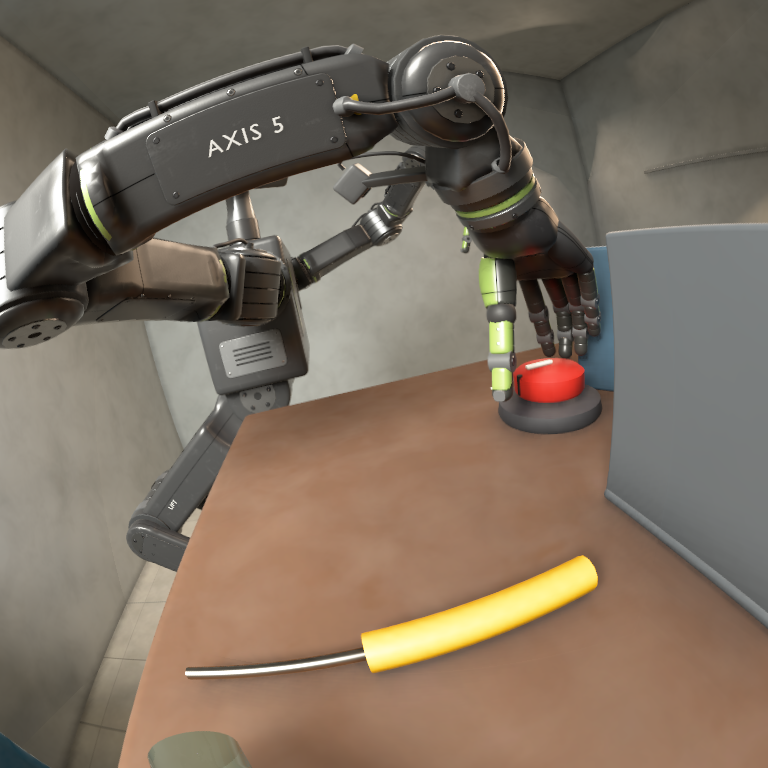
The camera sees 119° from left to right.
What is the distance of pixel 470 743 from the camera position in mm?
79

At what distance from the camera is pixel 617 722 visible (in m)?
0.068

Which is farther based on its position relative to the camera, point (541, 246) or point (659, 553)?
point (541, 246)

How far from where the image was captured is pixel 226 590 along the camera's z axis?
0.171m

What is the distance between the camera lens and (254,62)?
4.685 ft

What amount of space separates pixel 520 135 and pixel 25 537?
3.304 metres

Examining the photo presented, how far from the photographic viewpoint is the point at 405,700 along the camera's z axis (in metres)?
0.102

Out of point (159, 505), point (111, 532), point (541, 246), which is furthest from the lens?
point (111, 532)

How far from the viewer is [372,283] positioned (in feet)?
6.996

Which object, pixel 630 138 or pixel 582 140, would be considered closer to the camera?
pixel 630 138

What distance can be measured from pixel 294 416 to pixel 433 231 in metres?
1.985

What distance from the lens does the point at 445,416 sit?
35.6cm

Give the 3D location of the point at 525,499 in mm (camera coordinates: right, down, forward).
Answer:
(87, 71, 208)

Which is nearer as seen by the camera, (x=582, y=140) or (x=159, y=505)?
(x=159, y=505)

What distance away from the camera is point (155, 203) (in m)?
0.143

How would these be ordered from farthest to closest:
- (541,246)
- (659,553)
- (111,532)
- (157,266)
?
(111,532)
(157,266)
(541,246)
(659,553)

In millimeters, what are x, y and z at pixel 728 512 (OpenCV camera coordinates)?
(141, 53, 97)

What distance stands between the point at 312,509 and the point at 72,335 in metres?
1.610

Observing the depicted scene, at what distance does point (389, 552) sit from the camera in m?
0.189

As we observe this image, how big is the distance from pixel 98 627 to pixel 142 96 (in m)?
2.615

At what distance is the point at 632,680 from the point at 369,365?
2.192 metres

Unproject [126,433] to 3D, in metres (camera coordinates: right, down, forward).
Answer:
(-1.271, 0.244, 1.502)

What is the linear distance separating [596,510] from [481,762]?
5.90 inches
